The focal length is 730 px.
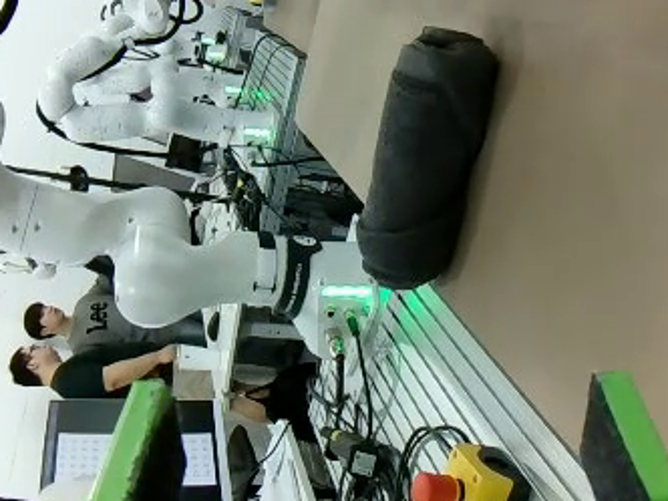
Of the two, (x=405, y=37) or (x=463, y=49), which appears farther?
(x=405, y=37)

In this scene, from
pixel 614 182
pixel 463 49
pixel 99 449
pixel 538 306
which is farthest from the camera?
pixel 99 449

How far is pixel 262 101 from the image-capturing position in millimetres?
2528

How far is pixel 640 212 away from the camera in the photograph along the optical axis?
0.38 metres

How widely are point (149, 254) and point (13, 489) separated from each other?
110.94 inches

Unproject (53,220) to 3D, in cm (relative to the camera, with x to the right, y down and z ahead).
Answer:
(-37.7, -3.7, 93.5)

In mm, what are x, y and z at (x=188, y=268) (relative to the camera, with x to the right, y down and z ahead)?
(-203, 26, 1006)

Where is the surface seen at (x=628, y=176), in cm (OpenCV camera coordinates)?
(16.7, -4.1, 39.1)

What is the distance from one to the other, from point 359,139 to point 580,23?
0.44 meters

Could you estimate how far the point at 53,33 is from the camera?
15.914ft

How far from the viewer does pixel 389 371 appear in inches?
40.72

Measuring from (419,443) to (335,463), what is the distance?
29.5 centimetres

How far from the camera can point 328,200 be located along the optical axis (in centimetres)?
230.7

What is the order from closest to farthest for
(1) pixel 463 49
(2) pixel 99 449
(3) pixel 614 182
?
(3) pixel 614 182
(1) pixel 463 49
(2) pixel 99 449

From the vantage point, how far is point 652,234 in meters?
0.36

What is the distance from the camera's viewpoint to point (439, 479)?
683 millimetres

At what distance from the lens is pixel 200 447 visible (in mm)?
1377

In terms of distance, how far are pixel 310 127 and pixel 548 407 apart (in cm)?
75.1

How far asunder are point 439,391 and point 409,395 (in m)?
0.09

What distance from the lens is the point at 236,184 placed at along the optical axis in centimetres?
251.8

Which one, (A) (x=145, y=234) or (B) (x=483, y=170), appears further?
(A) (x=145, y=234)

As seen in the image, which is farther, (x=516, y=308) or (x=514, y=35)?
(x=514, y=35)

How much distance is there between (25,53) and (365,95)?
474.3 cm
